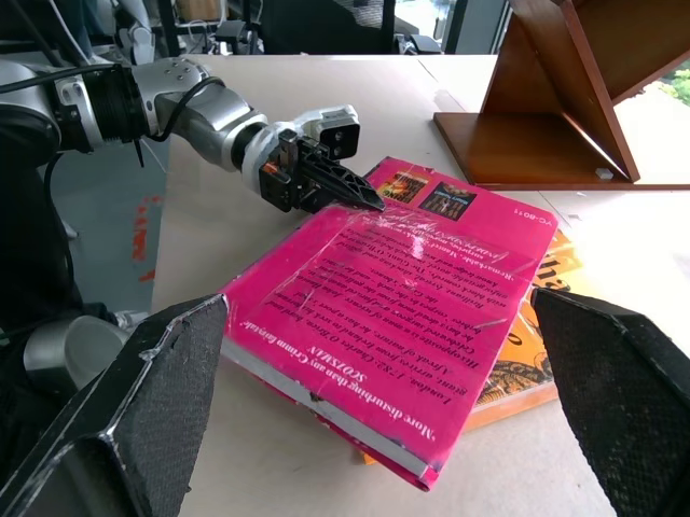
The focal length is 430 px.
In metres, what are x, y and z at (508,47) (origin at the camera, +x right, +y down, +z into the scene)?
(0.198, -0.246, 0.488)

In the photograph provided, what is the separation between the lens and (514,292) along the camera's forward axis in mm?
251

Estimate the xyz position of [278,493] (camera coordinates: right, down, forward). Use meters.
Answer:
(-0.031, 0.120, 0.214)

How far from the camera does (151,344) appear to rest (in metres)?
0.069

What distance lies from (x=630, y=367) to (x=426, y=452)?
13.3 cm

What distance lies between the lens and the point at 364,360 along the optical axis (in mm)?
216

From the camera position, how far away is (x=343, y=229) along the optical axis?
0.293 m

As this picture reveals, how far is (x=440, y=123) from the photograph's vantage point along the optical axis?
0.520 metres

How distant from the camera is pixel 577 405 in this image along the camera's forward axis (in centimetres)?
8.2

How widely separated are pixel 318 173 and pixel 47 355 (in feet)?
0.966

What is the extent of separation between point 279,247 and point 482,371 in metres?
0.145

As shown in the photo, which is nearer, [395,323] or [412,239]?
[395,323]

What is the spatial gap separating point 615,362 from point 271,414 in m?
0.205

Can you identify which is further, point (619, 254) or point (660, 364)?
point (619, 254)

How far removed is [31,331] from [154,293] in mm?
190

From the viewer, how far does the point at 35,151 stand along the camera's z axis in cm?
31.0

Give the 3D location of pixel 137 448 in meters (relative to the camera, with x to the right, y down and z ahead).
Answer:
(-0.029, 0.027, 0.059)

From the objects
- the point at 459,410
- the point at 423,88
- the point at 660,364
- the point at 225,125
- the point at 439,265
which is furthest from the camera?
the point at 423,88

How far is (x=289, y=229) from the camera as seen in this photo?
0.360 meters

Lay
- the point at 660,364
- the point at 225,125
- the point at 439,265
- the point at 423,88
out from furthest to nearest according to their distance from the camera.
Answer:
the point at 423,88 > the point at 225,125 > the point at 439,265 > the point at 660,364

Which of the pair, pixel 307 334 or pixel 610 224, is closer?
pixel 307 334

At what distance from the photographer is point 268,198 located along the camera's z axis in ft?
1.108

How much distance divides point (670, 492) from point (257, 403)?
217mm
